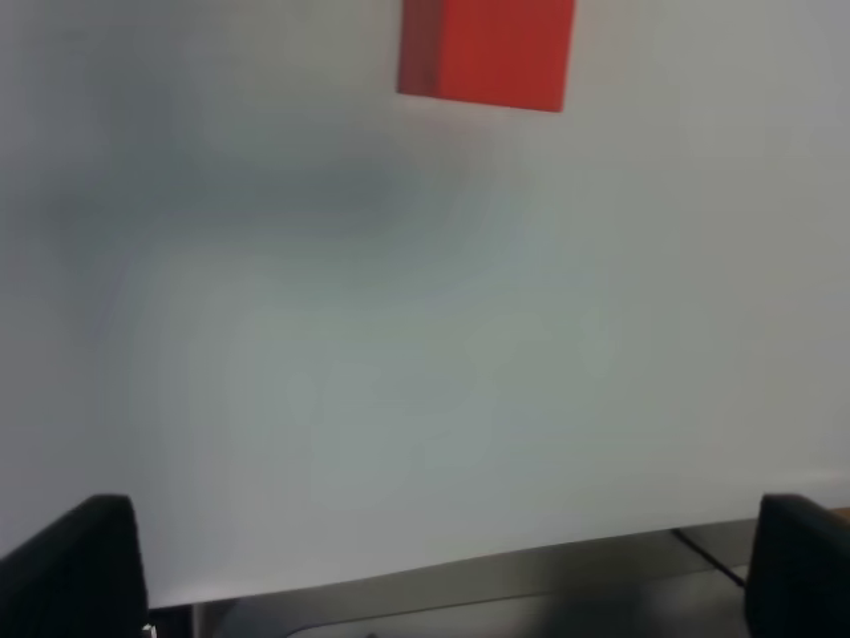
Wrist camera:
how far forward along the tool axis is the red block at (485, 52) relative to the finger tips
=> 12.1 cm
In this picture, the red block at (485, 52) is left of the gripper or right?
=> right
